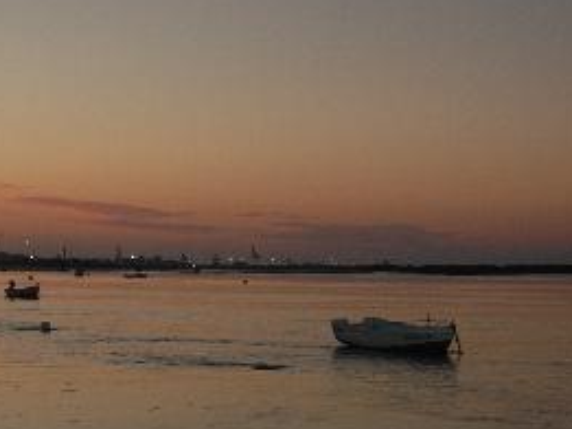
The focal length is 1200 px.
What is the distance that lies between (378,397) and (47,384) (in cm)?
1497

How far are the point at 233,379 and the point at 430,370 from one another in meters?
13.2

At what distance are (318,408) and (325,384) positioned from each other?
33.4 feet

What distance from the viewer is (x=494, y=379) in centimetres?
6338

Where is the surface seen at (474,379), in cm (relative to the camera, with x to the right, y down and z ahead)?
(958, 850, 6305)

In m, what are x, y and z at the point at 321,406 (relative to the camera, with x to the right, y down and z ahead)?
(1.38, 7.70, 48.67)

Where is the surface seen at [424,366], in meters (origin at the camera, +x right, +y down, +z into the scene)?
(7.83, 8.74, 70.12)

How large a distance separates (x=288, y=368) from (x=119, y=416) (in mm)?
23827

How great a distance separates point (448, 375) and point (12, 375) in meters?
23.0

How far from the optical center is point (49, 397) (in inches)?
1930

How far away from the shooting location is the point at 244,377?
6083 centimetres

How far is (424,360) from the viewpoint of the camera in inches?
2921

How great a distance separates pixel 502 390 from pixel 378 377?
721 centimetres

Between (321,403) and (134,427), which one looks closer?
(134,427)

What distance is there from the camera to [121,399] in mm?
49259

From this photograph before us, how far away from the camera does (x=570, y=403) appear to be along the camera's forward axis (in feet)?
171

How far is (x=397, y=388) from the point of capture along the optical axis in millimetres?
56844

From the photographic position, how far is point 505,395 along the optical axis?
5562cm

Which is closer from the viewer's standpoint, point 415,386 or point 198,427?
point 198,427

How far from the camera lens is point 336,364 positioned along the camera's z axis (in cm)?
6976
